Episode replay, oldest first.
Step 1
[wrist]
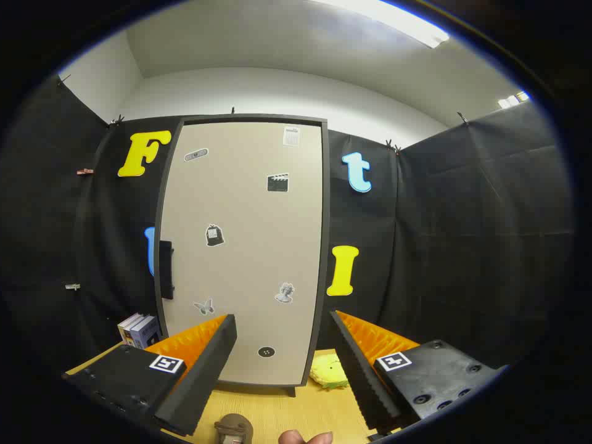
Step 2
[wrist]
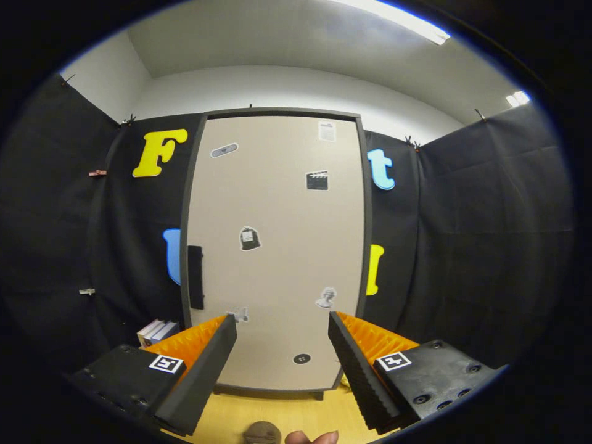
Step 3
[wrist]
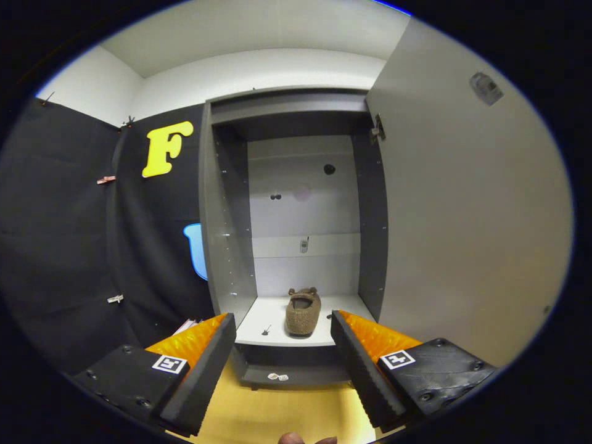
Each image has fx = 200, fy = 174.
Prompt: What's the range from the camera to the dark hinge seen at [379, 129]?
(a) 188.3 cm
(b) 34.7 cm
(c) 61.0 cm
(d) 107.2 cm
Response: b

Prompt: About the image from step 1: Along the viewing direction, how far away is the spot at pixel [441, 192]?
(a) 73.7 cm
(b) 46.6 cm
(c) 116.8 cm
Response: a

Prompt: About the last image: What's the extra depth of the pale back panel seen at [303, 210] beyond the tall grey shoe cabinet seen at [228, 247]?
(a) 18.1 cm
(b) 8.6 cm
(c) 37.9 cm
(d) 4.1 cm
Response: a

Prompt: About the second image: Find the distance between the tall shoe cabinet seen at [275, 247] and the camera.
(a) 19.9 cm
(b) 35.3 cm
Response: b

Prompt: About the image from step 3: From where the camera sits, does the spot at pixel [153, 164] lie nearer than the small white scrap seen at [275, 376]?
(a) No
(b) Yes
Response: a

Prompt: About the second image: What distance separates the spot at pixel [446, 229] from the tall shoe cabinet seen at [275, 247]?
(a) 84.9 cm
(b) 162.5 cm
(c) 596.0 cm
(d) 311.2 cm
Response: a

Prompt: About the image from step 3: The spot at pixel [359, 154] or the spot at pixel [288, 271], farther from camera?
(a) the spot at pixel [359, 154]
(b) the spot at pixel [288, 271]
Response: b

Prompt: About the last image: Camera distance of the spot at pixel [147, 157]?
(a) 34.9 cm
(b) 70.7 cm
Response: b

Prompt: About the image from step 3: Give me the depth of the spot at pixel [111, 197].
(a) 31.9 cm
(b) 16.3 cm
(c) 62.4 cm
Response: c

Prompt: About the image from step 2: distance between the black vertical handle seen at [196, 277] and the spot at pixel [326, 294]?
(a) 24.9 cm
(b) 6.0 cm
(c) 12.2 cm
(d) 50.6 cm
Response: a

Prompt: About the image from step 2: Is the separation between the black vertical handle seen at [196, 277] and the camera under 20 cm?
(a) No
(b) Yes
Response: a

